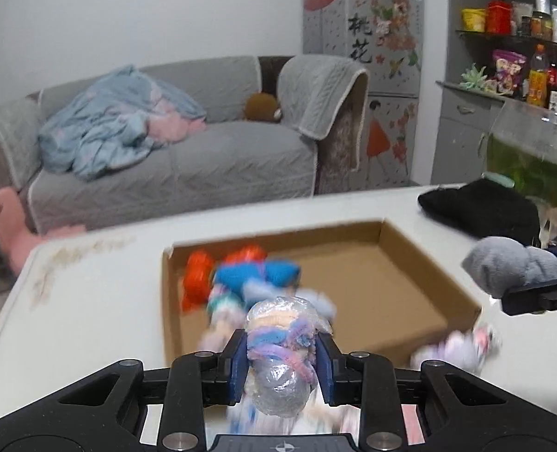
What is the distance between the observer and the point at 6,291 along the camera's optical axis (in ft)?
3.783

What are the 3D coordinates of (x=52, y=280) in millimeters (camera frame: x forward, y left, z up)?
(452, 353, -76)

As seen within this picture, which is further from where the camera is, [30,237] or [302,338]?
[30,237]

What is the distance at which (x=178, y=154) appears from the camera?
50.67 inches

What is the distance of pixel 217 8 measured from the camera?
1587 millimetres

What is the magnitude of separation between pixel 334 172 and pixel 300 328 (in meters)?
1.395

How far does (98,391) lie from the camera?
7.7 centimetres

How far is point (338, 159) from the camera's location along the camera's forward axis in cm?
146.8

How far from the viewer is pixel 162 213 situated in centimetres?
125.0

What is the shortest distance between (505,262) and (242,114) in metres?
1.705

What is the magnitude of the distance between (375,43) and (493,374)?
1.615 metres

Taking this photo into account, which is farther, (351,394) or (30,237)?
(30,237)

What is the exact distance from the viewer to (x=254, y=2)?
1.638 meters

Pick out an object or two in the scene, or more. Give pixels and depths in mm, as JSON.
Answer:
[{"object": "black cloth", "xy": [480, 211], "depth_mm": 552}, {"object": "shallow cardboard box", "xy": [419, 280], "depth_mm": 425}, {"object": "rolled grey sock", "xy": [512, 266], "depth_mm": 174}]

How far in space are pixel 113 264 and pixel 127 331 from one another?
16.0 centimetres

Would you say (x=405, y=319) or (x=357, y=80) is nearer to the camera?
(x=405, y=319)

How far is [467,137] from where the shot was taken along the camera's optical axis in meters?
1.458

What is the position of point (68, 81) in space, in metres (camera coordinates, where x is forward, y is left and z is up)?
(1.457, 1.090, 0.781)
